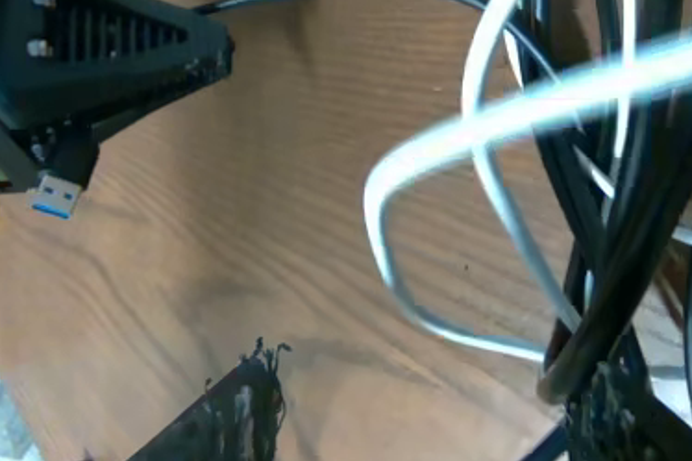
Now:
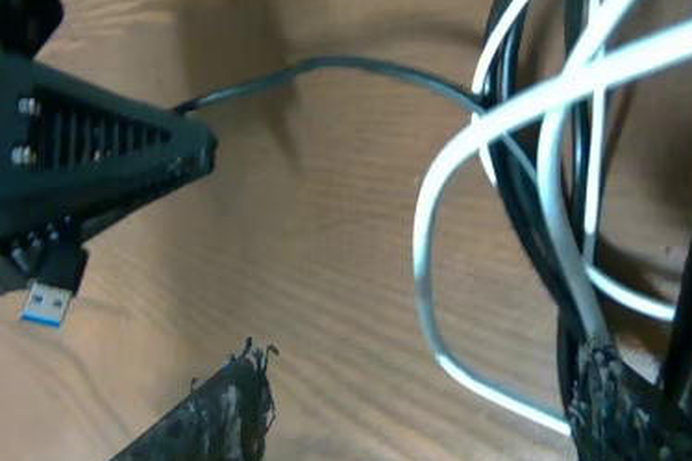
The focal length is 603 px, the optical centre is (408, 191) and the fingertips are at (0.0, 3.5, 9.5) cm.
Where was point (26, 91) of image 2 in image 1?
out of view
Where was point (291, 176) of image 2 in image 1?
[307, 84]
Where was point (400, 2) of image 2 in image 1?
out of view
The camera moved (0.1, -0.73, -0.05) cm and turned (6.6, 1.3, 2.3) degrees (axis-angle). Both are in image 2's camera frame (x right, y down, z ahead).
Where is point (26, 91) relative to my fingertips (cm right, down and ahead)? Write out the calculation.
Same point in image 1: out of view, so can't triangulate
Depth by eye ≈ 20.5 cm
Right of the camera = (x − centre x) × depth / focal length = (26 − 408) × 20.5 / 603 = -13.0 cm
Down from the camera = (y − centre y) × depth / focal length = (91 − 191) × 20.5 / 603 = -3.4 cm
From the fingertips = (right, down, depth) − fingertips = (-13.0, -3.4, 20.5) − (0.0, 3.5, 9.5) = (-13.0, -6.9, 11.0) cm
Between the fingers? no
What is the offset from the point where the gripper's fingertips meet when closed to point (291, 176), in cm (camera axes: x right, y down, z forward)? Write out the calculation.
Same point in image 1: (307, 84)
Lens distortion: small
Without the rotation = (307, 84) rotated by (-6.6, -1.3, -2.3) degrees = (292, 159)
Parallax in y = 159 − 176 = -17 px
Pixels from centre = 159 − 191 = -32 px
Depth = (focal length × move down − pixels from centre × move ahead) / parallax = (603 × (-0.73) − (-32) × (-0.05)) / (-17) = (-440.19 − 1.6) / (-17) = -441.79 / (-17) = 26.0 cm
Right of the camera = (x − centre x) × depth / focal length = (291 − 408) × 26.0 / 603 = -5.0 cm
Down from the camera = (y − centre y) × depth / focal length = (176 − 191) × 26.0 / 603 = -0.6 cm
From the fingertips = (right, down, depth) − fingertips = (-5.0, -0.6, 26.0) − (0.0, 3.5, 9.5) = (-5.0, -4.1, 16.5) cm
Between the fingers? no
